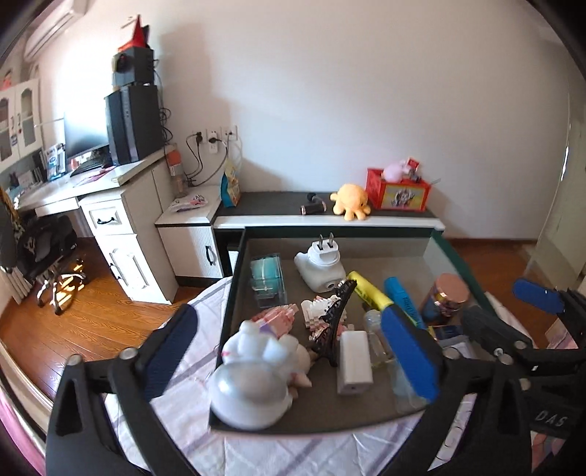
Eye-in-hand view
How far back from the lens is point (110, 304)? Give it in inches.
41.0 inches
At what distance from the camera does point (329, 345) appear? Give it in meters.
0.186 meters
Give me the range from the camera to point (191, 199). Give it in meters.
1.094 meters
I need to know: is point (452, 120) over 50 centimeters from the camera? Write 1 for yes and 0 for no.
1
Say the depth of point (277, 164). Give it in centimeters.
121.0 centimeters
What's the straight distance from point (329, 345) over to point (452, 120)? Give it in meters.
1.567 meters
